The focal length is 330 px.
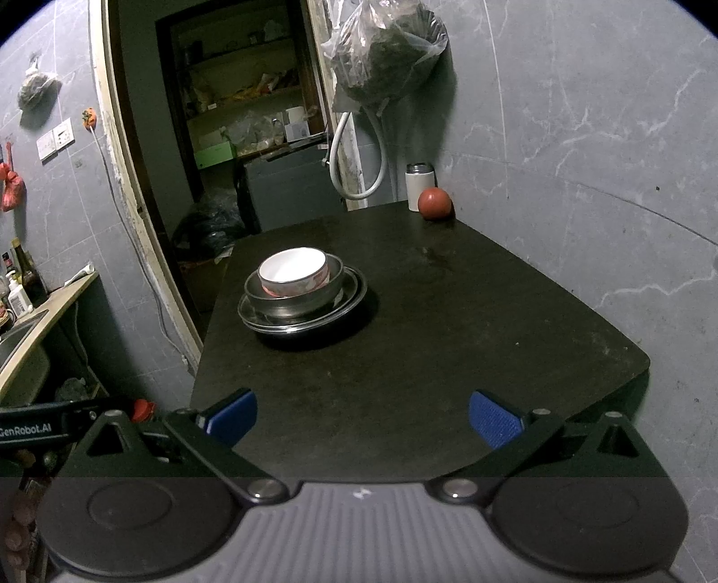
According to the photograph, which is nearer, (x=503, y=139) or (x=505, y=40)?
(x=505, y=40)

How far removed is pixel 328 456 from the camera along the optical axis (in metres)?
0.251

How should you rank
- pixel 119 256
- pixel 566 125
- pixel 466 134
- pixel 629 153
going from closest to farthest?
pixel 629 153
pixel 566 125
pixel 466 134
pixel 119 256

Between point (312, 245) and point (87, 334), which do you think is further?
point (87, 334)

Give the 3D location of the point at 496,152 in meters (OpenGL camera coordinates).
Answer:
(0.210, 0.251, -0.459)

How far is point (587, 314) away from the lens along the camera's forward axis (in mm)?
340

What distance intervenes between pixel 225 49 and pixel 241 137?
2.251 feet

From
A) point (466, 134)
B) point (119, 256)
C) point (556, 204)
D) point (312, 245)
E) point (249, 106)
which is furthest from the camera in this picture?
point (249, 106)

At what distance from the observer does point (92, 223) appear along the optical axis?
824 millimetres

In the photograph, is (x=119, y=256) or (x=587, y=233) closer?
(x=587, y=233)

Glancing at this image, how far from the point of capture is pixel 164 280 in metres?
1.021

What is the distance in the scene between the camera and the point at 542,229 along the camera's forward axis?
0.414 metres

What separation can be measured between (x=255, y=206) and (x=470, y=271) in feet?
3.733

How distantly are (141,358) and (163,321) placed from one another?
0.733 ft

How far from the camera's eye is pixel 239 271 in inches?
24.03

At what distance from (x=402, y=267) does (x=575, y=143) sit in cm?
31.3

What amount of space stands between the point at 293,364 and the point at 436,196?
1.539 feet

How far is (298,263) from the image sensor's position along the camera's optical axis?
40.5 centimetres

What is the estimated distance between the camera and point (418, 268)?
0.502 meters

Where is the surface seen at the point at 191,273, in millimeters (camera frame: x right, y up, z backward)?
(-1054, 222, -1835)

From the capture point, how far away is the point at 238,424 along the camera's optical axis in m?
0.109

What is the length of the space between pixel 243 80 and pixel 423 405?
2309 millimetres

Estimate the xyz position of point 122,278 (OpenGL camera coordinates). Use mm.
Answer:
(-859, 111, -950)
